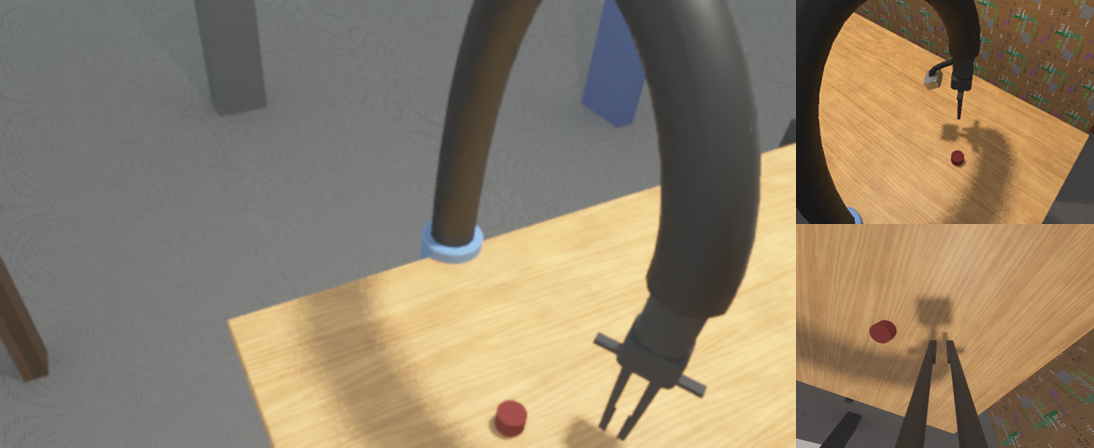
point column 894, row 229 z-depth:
13 cm
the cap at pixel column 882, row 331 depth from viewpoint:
16 cm
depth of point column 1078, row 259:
14 cm
